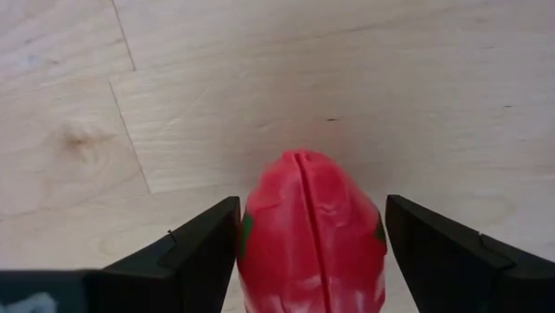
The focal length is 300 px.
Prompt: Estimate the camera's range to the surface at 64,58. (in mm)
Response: 105 mm

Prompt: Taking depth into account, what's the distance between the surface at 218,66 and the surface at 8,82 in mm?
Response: 78 mm

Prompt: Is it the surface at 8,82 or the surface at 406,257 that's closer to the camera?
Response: The surface at 406,257

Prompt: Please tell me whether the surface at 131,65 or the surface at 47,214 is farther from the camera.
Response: The surface at 47,214

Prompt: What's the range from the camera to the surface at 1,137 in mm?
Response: 118 mm

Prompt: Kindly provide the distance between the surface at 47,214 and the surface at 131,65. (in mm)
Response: 79 mm

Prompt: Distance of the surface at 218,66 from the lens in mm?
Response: 103 mm

